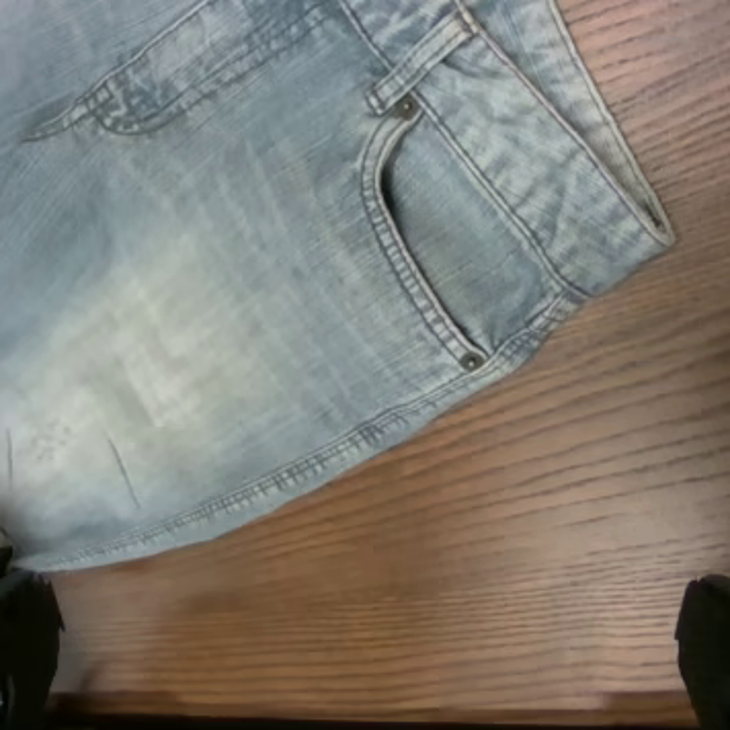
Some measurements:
(1) left or right to line up w/ the shorts at 306,195?
Solution: left
(2) Along the gripper's forward direction, how far do the fingertips have left to the shorts at 306,195 (centimeters)? Digits only.
Solution: 25.2
(3) If I want the jaws centered on the shorts at 306,195 vertically in the wrist view, how far up or down do I go (centimeters)?
Solution: up 1.3
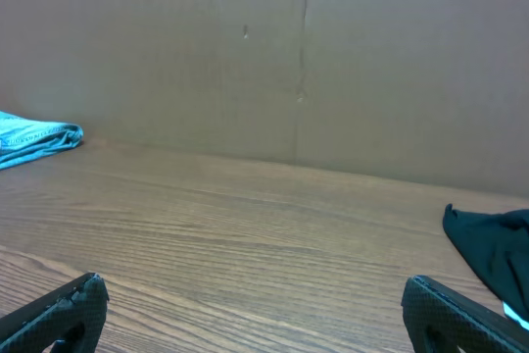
(4) left or right to line up w/ the black cloth at 512,244?
Solution: right
(5) Along the gripper's forward direction, how far do the fingertips have left to the black cloth at 512,244 (centimeters)? Digits only.
Solution: 25.3
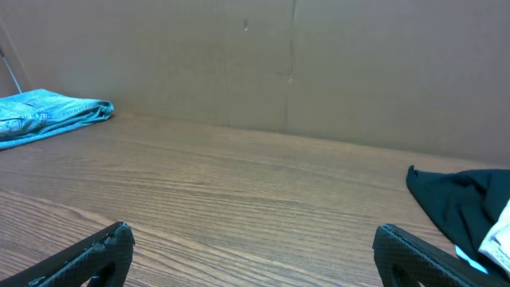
(6) left or right to line up w/ the black cloth at 463,198?
Solution: right
(7) Along the gripper's forward direction, how far do the fingertips have left to the black cloth at 463,198 (centimeters)? Digits only.
Solution: 25.2
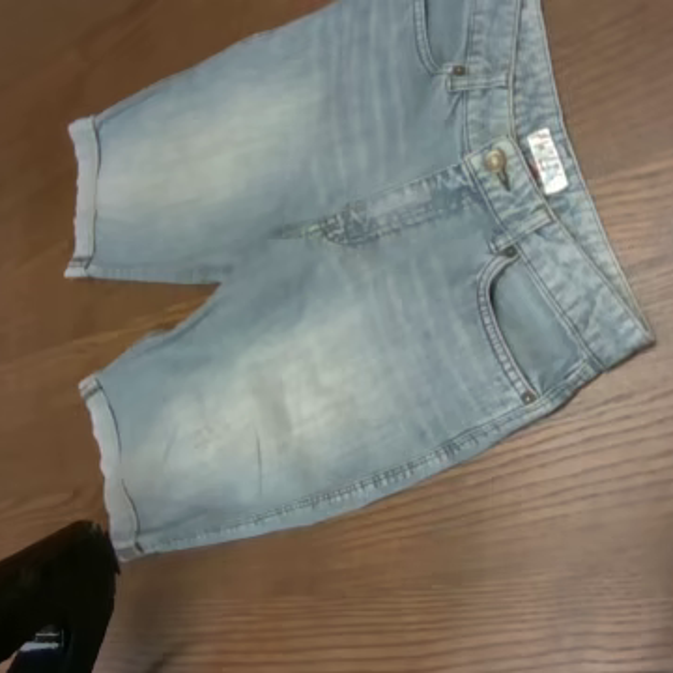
(8) left or right to line up w/ the white label at 541,143?
Solution: right
(9) Along the gripper's forward direction, how far do the fingertips have left to the white label at 541,143 (centimeters)? Digits only.
Solution: 42.1
